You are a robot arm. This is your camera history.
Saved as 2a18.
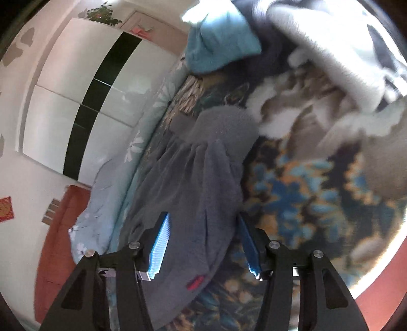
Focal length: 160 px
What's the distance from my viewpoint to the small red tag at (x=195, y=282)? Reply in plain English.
From the lens, the small red tag at (x=195, y=282) is about 12.6 cm away.
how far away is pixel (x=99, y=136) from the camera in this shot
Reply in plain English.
Along the camera's viewing axis, pixel (x=99, y=136) is 162.6 cm out.
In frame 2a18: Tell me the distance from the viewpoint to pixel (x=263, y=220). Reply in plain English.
Pixel (x=263, y=220) is at a depth of 11.4 cm.
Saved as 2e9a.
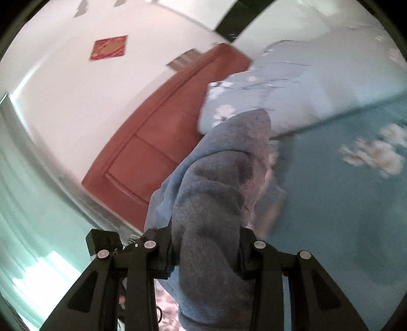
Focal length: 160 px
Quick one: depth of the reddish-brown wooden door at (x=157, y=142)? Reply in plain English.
The reddish-brown wooden door at (x=157, y=142) has a depth from the camera of 83.3 cm.
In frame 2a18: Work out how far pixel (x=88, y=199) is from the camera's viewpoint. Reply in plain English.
The z-distance from the camera to pixel (x=88, y=199) is 152.6 cm.
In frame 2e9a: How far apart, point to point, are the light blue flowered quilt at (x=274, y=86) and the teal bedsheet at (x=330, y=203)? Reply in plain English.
The estimated distance from the teal bedsheet at (x=330, y=203) to the light blue flowered quilt at (x=274, y=86) is 65.3 cm.
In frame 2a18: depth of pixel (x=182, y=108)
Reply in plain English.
Pixel (x=182, y=108) sits 41.0 cm from the camera.
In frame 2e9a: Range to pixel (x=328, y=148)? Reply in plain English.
Relative to the camera, pixel (x=328, y=148) sits at a depth of 32.6 cm.
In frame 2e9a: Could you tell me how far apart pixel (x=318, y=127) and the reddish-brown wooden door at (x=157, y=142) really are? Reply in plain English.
The real-world distance between pixel (x=318, y=127) and the reddish-brown wooden door at (x=157, y=142) is approximately 77.1 cm.
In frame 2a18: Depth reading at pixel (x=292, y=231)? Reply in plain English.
The picture puts pixel (x=292, y=231) at a depth of 9.2 cm.
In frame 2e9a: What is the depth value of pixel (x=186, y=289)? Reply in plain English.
Pixel (x=186, y=289) sits 6.6 cm from the camera.
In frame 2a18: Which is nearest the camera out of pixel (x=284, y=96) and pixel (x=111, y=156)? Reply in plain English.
Of pixel (x=284, y=96) and pixel (x=111, y=156), nearest the camera position is pixel (x=284, y=96).
